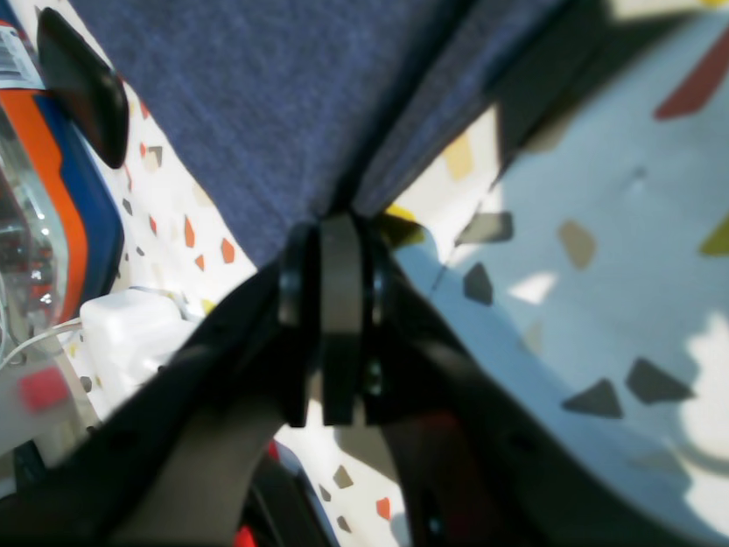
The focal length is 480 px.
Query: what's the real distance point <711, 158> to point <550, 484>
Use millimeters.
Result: About 50 mm.
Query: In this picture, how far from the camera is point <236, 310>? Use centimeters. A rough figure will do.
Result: About 9 cm.
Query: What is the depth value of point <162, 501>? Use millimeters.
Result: About 57 mm.
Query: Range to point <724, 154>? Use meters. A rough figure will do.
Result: About 0.07 m.
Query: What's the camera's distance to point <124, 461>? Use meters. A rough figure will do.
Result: About 0.06 m.
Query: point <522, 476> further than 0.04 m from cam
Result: Yes.
